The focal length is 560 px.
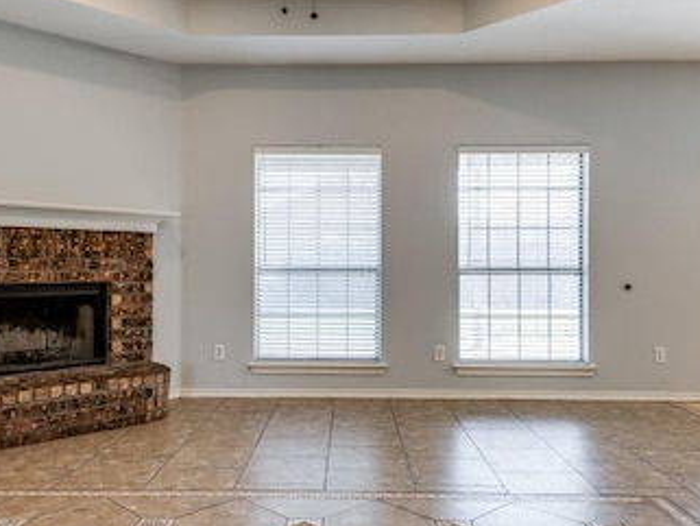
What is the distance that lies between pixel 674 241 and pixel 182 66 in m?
4.28

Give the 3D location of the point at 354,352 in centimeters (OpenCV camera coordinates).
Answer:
(3, 75, 468)

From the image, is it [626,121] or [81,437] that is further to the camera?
[626,121]

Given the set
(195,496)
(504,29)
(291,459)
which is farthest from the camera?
(504,29)

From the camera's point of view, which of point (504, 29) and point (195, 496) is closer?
point (195, 496)

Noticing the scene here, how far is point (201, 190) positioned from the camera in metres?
4.64

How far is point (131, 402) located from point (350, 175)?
95.2 inches

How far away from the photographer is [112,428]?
12.2ft

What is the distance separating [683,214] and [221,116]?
3862mm

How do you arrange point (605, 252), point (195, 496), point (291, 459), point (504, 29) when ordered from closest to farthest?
1. point (195, 496)
2. point (291, 459)
3. point (504, 29)
4. point (605, 252)

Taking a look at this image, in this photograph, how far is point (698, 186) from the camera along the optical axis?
4.61 m

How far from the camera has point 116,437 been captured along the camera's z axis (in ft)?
11.6

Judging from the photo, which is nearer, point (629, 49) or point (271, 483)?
point (271, 483)

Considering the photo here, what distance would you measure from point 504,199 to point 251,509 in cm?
322

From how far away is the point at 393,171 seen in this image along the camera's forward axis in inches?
183

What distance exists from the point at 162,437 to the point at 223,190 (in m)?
2.04

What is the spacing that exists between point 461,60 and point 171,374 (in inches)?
134

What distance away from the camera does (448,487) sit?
2779 millimetres

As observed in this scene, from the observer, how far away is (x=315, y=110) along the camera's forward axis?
4.63 m

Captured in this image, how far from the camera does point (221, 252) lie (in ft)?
15.2

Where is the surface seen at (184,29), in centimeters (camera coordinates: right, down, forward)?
(-119, -166, 396)

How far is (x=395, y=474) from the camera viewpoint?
2938 millimetres

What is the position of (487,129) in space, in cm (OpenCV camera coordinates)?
(112, -109, 464)
